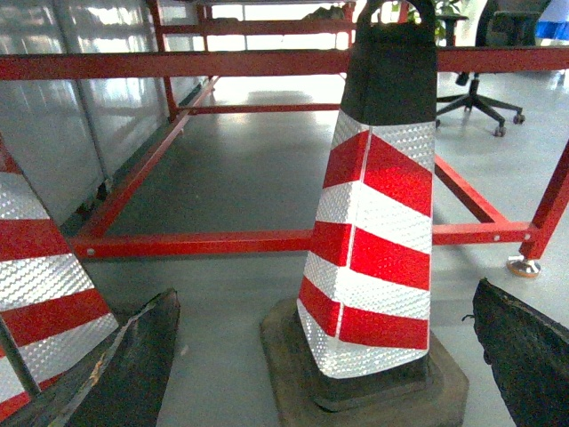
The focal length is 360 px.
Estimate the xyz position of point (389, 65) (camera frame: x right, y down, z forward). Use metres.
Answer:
(0.118, -0.190, 0.435)

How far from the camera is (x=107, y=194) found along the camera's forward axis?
136.7cm

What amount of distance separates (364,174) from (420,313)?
0.27 metres

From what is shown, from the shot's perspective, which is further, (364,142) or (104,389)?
(364,142)

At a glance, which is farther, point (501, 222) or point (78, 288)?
point (501, 222)

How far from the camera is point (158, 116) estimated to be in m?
2.01

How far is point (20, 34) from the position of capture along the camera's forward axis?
2.953 ft

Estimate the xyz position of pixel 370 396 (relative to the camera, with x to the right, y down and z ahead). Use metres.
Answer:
(0.139, 0.314, 0.643)

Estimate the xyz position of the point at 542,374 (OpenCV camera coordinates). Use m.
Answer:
(0.053, 0.032, 0.075)

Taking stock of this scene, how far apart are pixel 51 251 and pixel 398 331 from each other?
557mm

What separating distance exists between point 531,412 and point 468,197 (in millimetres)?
1120

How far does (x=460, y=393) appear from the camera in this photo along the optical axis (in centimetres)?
67.0

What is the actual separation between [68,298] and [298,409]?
431 mm

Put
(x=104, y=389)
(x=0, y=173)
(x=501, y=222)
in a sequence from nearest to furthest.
(x=104, y=389), (x=0, y=173), (x=501, y=222)

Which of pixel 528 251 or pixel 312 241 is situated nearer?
pixel 312 241

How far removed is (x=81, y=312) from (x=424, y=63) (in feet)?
2.07

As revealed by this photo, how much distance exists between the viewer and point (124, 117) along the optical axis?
4.974ft

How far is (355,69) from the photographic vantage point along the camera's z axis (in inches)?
18.46

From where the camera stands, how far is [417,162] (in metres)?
0.49

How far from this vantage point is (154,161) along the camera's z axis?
1449mm

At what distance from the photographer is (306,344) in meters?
0.71

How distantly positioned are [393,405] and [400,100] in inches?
20.78

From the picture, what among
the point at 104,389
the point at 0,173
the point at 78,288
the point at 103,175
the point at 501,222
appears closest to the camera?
the point at 104,389
